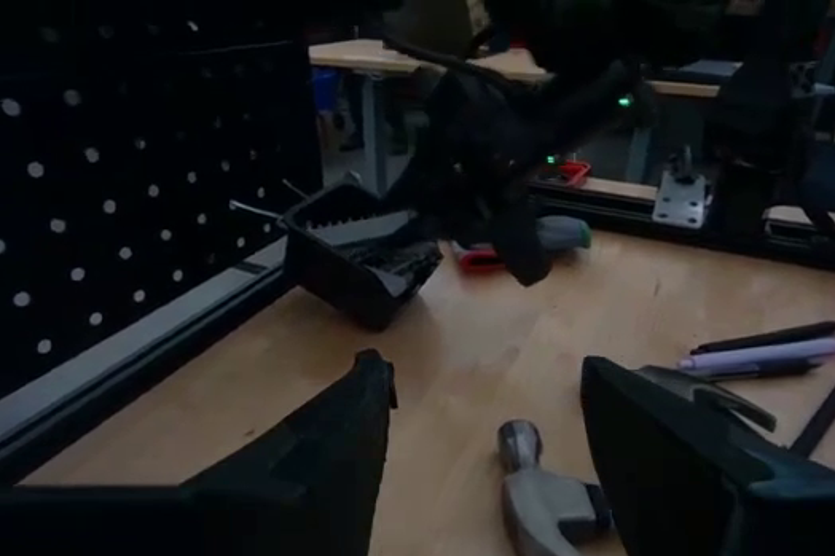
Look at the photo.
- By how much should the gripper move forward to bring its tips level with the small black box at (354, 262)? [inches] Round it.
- 11 inches.
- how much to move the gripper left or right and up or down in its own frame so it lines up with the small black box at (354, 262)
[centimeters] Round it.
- Left: 7 centimeters, down: 6 centimeters.
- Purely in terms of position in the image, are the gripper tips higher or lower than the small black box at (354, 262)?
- Lower.
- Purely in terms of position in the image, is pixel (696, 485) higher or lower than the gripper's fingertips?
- Lower.
